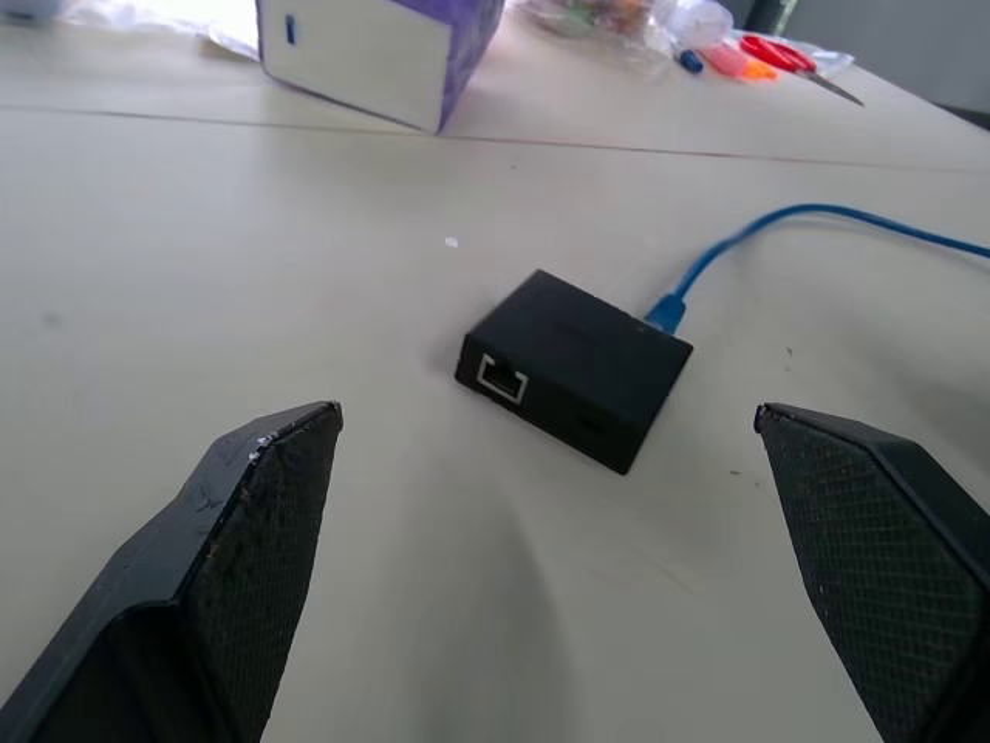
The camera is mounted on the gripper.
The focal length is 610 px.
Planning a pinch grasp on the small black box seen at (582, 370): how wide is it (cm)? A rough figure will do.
About 6 centimeters.
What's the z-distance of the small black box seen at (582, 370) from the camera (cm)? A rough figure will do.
About 17 centimeters.
